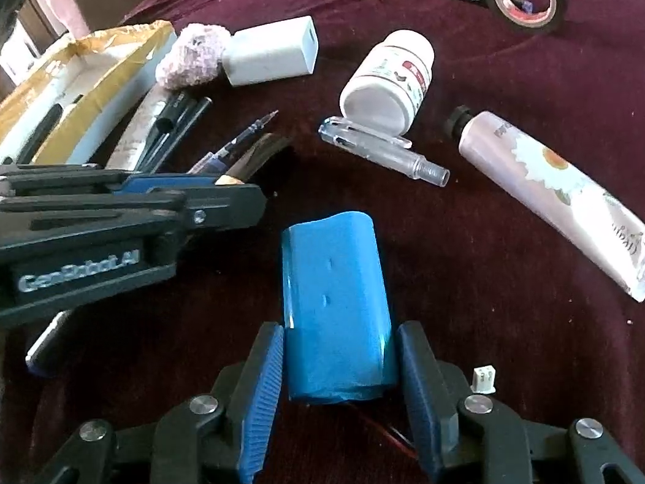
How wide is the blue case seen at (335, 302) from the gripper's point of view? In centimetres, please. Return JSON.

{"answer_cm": 3.4}

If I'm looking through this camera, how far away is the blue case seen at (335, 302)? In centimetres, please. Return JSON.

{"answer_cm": 12.0}

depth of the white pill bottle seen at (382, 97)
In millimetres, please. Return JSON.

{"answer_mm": 158}

